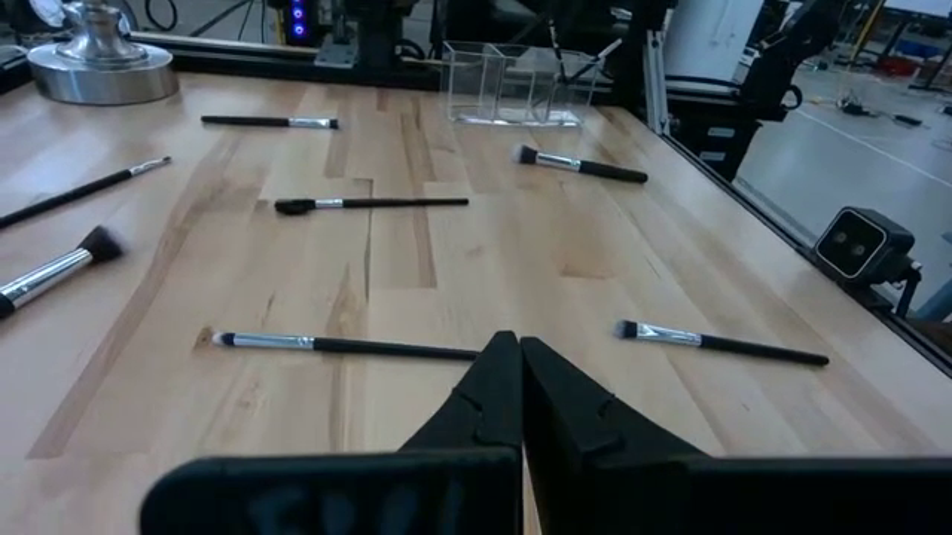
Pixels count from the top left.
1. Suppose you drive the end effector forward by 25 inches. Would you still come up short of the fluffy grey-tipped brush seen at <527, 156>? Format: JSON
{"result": false}
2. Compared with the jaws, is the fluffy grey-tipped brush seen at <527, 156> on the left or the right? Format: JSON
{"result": "right"}
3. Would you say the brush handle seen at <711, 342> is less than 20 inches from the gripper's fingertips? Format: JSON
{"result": true}
